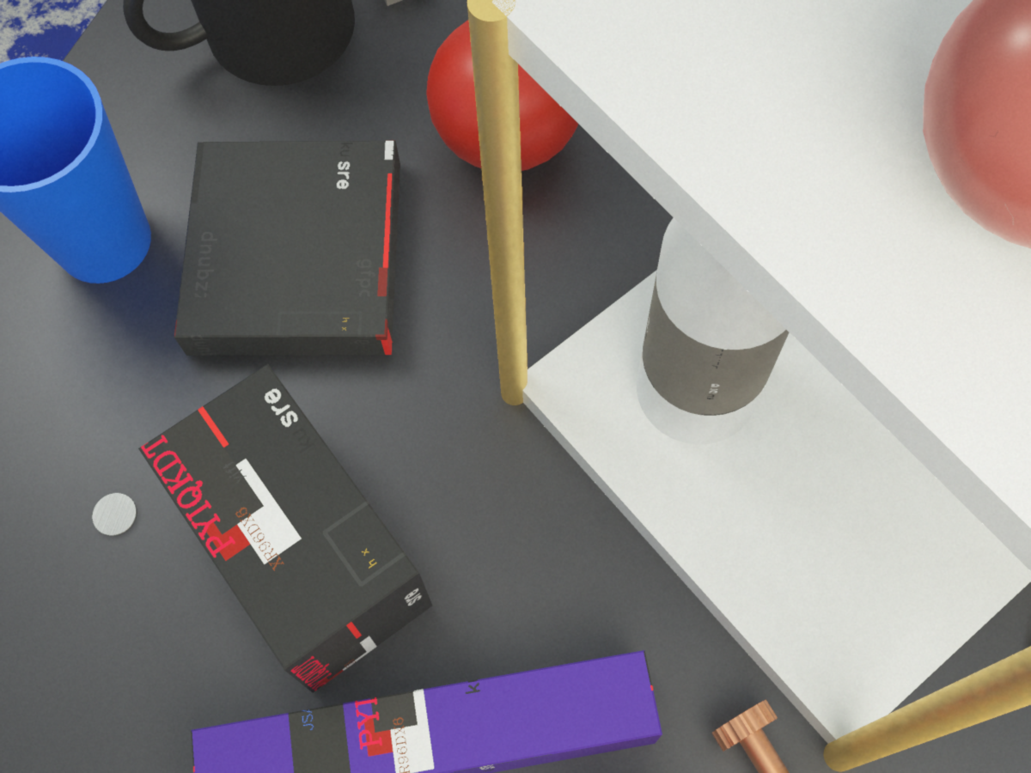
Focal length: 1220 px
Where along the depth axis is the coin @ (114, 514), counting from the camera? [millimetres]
603 millimetres.
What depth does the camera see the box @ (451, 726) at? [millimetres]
525 millimetres.
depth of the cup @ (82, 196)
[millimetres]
571 millimetres.
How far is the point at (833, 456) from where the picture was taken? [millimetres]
591 millimetres.
